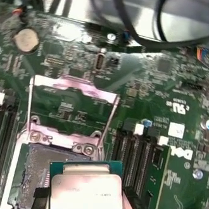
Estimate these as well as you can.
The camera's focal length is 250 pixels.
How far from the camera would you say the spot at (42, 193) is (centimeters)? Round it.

14cm

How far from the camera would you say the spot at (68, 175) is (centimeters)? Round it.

15cm

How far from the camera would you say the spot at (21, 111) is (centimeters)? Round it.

21cm

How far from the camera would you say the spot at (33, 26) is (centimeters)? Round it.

21cm

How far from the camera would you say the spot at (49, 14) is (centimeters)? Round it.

22cm

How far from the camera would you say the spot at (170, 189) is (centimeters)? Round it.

23cm

